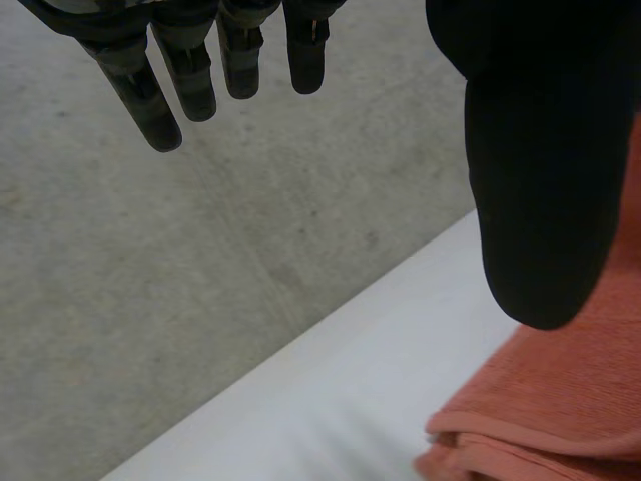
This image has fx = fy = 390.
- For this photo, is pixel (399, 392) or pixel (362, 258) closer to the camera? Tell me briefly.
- Looking at pixel (399, 392) and pixel (362, 258), what sits nearer the lens is pixel (399, 392).
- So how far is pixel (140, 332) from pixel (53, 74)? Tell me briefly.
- The Euclidean distance from pixel (140, 332) to pixel (53, 74) measures 406 millimetres.
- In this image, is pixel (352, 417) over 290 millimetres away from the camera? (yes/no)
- Yes
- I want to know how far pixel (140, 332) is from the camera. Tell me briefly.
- Pixel (140, 332) sits 596 millimetres from the camera.
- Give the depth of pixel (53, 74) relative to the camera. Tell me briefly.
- The distance from the camera to pixel (53, 74) is 580 millimetres.
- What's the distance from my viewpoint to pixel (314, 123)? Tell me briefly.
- Seen from the camera, pixel (314, 123) lies at a depth of 720 millimetres.
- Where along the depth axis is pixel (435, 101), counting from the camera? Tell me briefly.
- From the viewpoint of this photo, pixel (435, 101) is 819 millimetres away.
